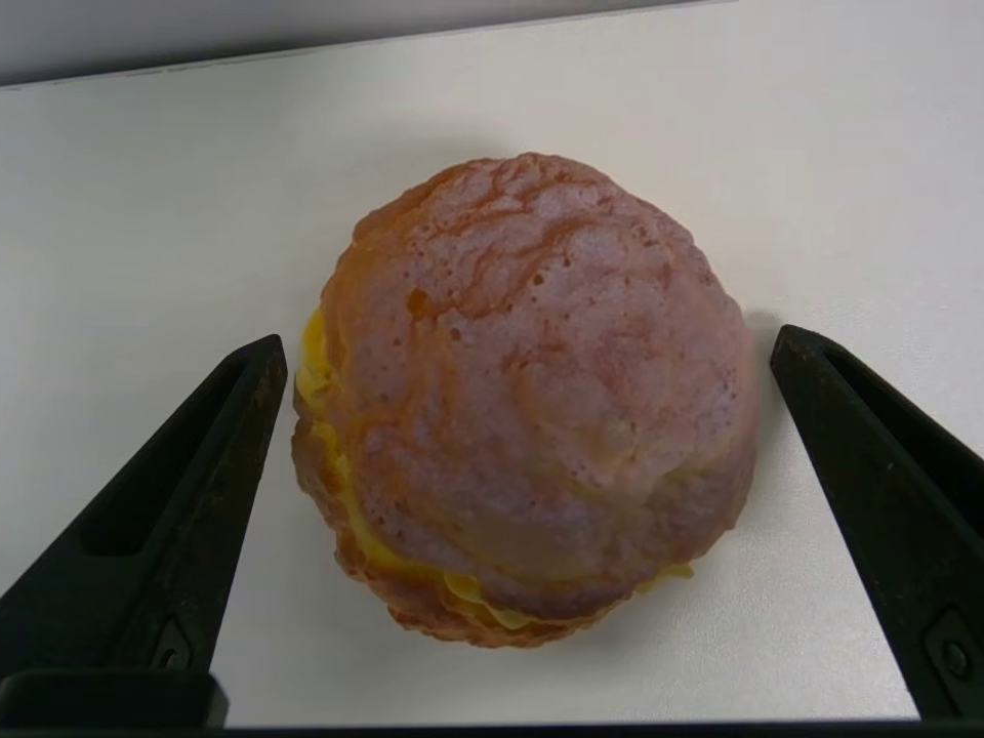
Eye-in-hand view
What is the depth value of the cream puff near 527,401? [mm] 79 millimeters
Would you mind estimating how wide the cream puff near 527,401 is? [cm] 6.9 centimeters
